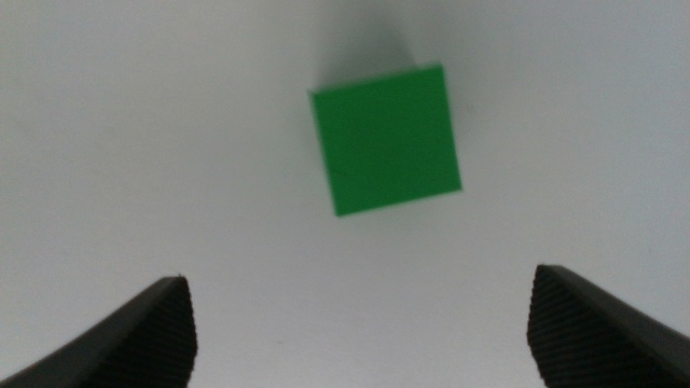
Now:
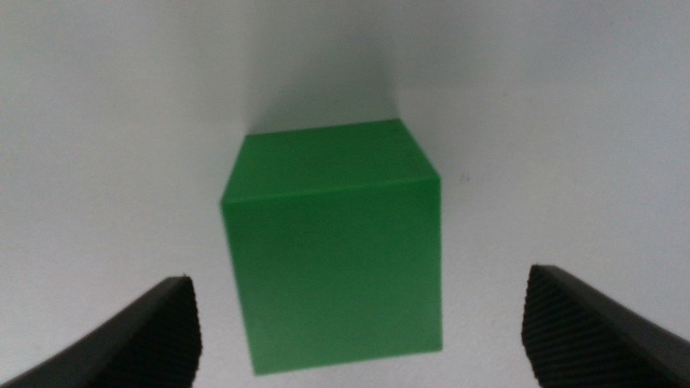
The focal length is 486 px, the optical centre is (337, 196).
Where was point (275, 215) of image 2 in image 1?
[344, 100]
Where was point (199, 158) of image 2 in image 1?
[286, 117]
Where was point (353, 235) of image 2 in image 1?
[391, 109]
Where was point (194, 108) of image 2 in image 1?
[281, 83]
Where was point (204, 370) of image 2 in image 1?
[297, 286]
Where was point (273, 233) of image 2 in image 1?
[343, 112]
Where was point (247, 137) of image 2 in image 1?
[316, 99]
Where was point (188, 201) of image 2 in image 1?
[280, 148]
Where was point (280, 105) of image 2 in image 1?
[336, 74]
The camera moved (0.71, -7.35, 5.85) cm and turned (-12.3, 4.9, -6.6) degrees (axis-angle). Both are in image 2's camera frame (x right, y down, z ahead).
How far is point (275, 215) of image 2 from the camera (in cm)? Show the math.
Match in image 1: (344, 100)
Lens distortion: small
Without the rotation = (344, 100) rotated by (12.3, -4.9, 6.6) degrees = (319, -16)
Disparity in y = -16 - 215 = -231 px
Pixels from centre = -16 - 196 = -212 px
Depth = (focal length * move down - pixels from centre * move ahead) / disparity = (486 * (-7.35) - (-212) * 5.85) / (-231) = (-3572.1 - (-1240.2)) / (-231) = -2331.9 / (-231) = 10.1 cm
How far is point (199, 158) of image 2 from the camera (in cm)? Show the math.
Match in image 1: (286, 117)
Lens distortion: small
Without the rotation = (286, 117) rotated by (12.3, -4.9, 6.6) degrees = (255, -6)
Disparity in y = -6 - 158 = -164 px
Pixels from centre = -6 - 196 = -202 px
Depth = (focal length * move down - pixels from centre * move ahead) / disparity = (486 * (-7.35) - (-202) * 5.85) / (-164) = (-3572.1 - (-1181.7)) / (-164) = -2390.4 / (-164) = 14.6 cm
